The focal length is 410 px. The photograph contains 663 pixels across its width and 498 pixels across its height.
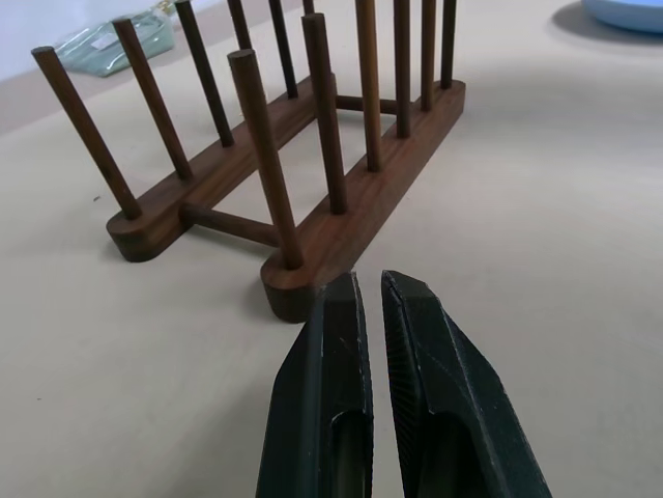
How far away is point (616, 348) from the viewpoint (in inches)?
5.24

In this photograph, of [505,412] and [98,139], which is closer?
[505,412]

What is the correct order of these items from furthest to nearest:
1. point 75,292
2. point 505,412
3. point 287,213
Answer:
point 75,292 > point 287,213 > point 505,412

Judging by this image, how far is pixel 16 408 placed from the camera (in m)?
0.144

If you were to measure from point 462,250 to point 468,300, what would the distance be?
0.094 feet

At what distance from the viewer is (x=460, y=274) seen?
166mm

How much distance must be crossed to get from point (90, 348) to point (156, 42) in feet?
1.432

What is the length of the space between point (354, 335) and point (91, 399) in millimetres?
119

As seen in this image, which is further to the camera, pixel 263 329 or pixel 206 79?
pixel 206 79

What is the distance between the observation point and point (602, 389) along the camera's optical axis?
124mm

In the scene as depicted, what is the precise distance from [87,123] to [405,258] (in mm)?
144

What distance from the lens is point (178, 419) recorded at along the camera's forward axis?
13.3 centimetres

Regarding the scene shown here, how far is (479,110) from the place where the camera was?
27.1 cm

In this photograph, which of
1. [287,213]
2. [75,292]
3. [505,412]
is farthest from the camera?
[75,292]

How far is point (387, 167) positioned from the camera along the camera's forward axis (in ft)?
0.653

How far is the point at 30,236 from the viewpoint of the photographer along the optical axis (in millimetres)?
225

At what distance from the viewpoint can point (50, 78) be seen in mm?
154

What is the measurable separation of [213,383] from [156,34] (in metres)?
0.473

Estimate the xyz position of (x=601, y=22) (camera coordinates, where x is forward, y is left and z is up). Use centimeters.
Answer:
(36.5, -24.5, 20.8)

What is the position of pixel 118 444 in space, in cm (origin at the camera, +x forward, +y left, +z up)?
(12.9, 6.8, -6.2)

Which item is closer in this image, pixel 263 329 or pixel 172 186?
pixel 263 329

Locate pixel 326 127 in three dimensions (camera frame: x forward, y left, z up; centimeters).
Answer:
(14.7, 0.2, 4.5)

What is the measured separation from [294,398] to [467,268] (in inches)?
4.84
